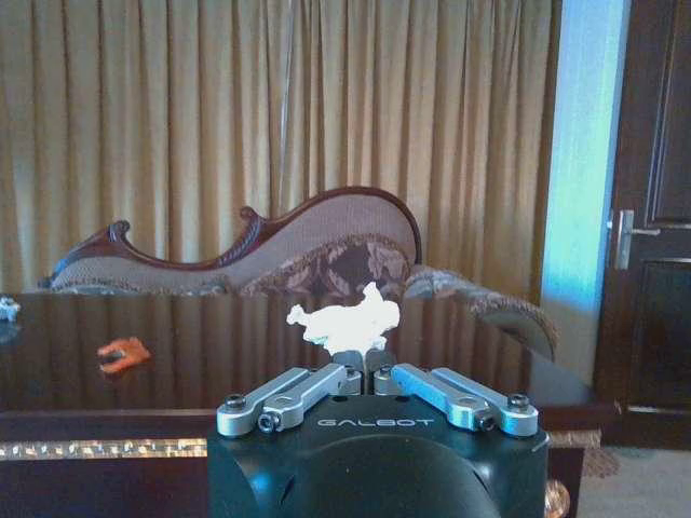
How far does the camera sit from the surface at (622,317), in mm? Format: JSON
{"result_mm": 1718}
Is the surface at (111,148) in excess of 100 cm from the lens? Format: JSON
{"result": true}
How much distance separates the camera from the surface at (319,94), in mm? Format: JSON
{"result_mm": 2403}
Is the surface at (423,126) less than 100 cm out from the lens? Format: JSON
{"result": false}
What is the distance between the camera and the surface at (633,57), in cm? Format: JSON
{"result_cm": 161.9}
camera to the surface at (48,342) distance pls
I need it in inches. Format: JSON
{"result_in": 19.3}
